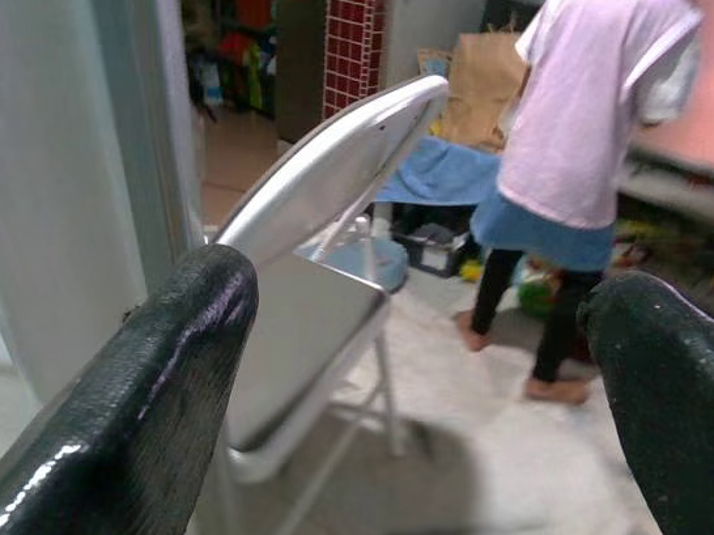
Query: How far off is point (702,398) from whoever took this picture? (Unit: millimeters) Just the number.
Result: 66
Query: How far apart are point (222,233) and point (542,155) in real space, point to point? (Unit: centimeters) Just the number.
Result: 80.4
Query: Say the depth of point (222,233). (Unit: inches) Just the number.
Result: 15.6
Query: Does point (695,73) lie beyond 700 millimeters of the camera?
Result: Yes.
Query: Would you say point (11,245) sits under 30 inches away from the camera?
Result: Yes.
